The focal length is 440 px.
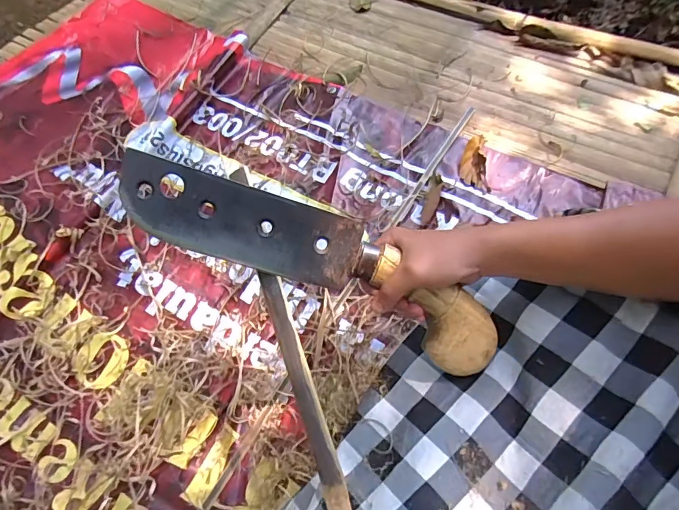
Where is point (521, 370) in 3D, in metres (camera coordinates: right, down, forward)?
(0.175, 0.111, 0.430)

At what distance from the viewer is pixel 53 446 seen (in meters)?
0.605

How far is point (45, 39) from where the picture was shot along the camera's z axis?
0.997 metres

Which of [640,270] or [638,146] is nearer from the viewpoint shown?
[640,270]

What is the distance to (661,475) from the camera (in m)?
0.363

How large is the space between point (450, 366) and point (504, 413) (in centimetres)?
6.5

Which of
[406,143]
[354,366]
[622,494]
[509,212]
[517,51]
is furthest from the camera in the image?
[517,51]

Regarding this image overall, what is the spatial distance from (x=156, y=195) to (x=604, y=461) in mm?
426

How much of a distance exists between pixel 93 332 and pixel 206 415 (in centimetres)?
23.4

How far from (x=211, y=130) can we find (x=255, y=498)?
2.078 feet

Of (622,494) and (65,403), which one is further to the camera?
(65,403)

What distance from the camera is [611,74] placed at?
82.8 centimetres

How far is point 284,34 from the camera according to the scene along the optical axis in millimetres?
968

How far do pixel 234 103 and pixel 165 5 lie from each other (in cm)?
41.3

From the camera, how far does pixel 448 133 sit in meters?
0.801

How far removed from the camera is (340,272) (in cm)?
40.8

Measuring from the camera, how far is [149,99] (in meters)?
0.878

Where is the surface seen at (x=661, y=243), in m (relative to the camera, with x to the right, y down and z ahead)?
(0.258, -0.009, 0.362)

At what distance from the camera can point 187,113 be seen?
0.860 m

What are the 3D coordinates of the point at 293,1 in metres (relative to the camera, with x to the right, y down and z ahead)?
(-0.107, -0.589, 1.021)

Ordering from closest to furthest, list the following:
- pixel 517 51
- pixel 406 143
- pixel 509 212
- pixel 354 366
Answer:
pixel 354 366
pixel 509 212
pixel 406 143
pixel 517 51

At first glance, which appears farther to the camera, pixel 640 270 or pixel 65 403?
pixel 65 403

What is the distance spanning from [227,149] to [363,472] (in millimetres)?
605
